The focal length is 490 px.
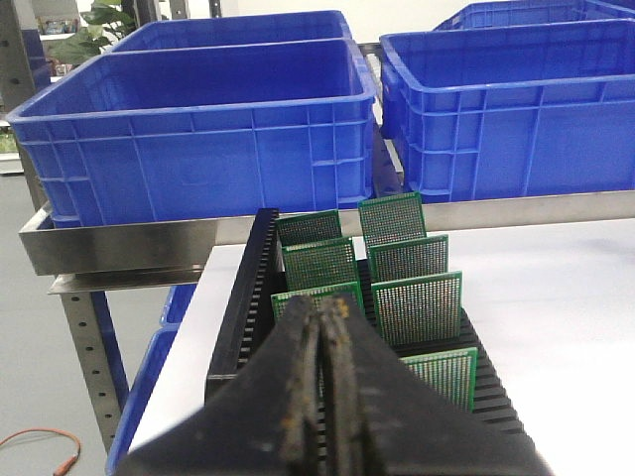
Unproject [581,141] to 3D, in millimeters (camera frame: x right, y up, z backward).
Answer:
(314, 89, -585)

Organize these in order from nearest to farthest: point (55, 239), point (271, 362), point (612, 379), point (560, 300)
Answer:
point (271, 362)
point (612, 379)
point (560, 300)
point (55, 239)

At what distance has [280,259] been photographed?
17.43 inches

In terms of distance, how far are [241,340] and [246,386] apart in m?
0.215

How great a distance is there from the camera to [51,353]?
67.86 inches

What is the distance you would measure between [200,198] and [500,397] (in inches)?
16.53

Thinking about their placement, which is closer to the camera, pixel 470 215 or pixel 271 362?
pixel 271 362

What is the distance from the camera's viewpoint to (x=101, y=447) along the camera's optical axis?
1.316 m

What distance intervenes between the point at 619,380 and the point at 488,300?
0.423ft

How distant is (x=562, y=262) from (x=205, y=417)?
0.540 m

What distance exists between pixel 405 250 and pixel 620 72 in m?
0.692

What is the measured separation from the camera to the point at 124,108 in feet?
2.778

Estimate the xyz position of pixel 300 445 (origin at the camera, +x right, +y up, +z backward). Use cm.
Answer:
(-0.2, -3.1, -6.7)

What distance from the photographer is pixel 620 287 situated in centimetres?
47.6

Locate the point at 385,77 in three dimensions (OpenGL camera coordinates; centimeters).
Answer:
(10.5, 21.7, -76.4)

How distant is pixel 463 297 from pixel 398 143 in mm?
321

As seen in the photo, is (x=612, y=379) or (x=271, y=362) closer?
(x=271, y=362)

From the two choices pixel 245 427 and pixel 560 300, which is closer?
pixel 245 427

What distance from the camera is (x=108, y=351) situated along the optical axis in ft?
2.760

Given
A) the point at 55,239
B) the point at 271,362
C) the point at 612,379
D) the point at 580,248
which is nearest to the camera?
the point at 271,362

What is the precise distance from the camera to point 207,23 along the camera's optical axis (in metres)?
1.097

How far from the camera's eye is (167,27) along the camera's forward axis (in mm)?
1102

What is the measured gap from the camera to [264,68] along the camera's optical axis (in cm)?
83.1
